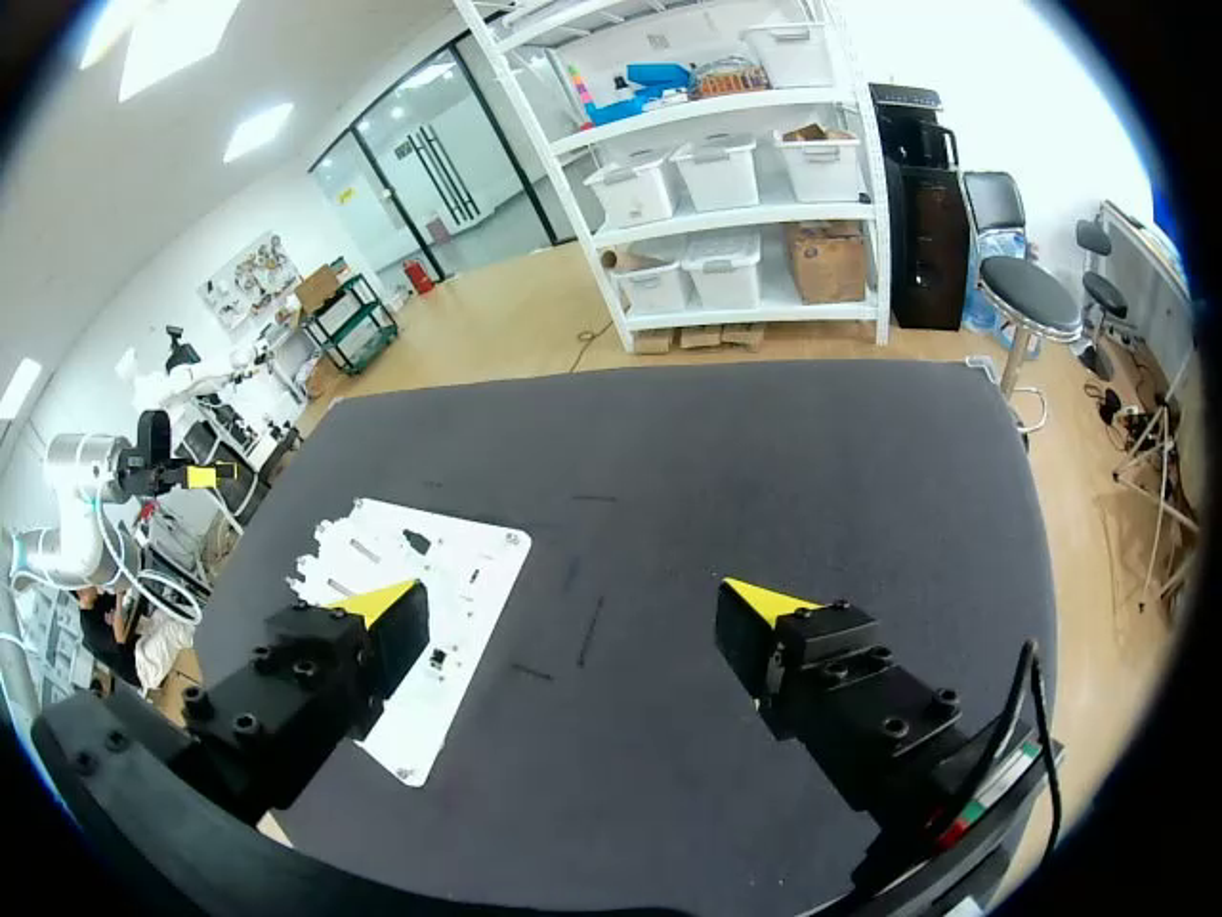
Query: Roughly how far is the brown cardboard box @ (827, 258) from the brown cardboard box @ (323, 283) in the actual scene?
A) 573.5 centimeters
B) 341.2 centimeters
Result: B) 341.2 centimeters
